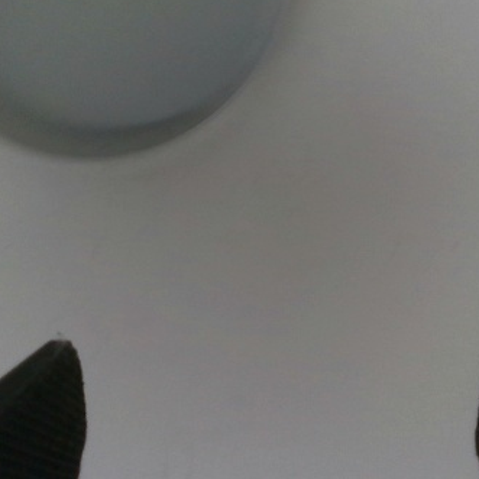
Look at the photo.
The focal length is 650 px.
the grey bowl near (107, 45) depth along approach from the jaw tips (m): 0.234
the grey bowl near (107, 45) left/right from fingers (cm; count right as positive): -7.5
